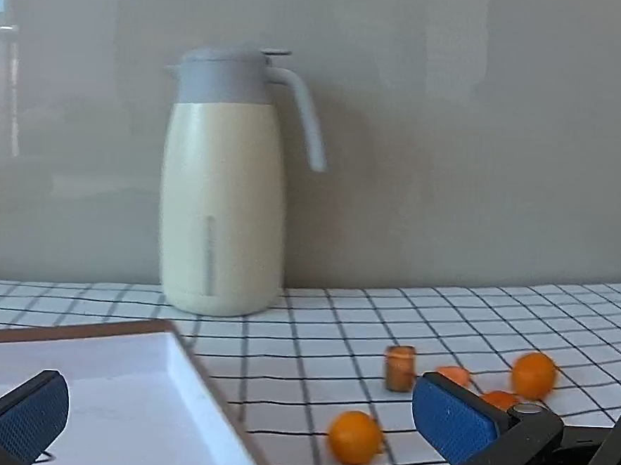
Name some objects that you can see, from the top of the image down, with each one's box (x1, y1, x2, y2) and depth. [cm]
1. cream thermos jug: [160, 47, 326, 315]; 51.3 cm
2. small brown jar: [384, 346, 416, 392]; 37.6 cm
3. orange fruit: [511, 352, 558, 400]; 35.1 cm
4. orange fruit: [328, 411, 383, 465]; 29.1 cm

